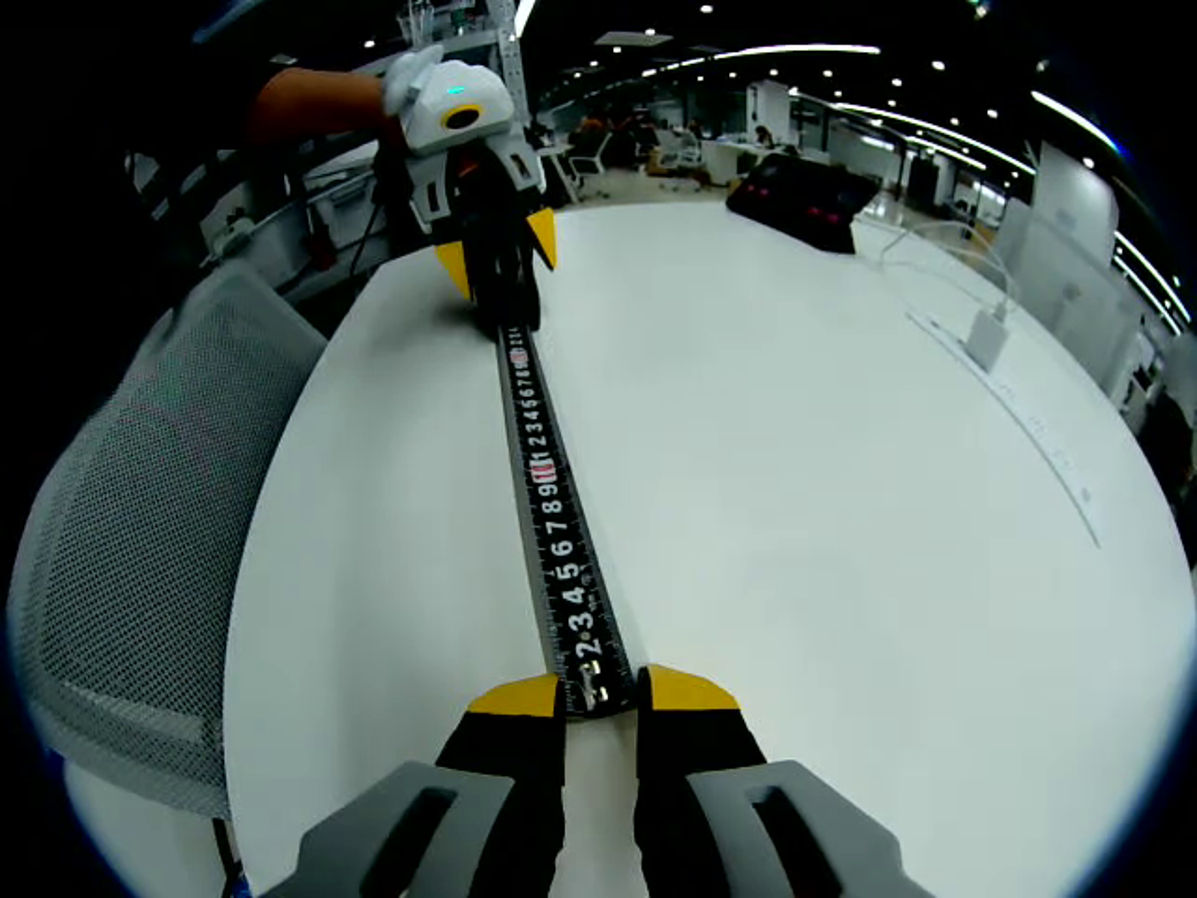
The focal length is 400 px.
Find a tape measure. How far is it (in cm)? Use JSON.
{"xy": [575, 616], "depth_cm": 13.0}
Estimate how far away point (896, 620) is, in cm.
12.5
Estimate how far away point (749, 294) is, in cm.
29.2
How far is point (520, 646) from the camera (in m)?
0.135
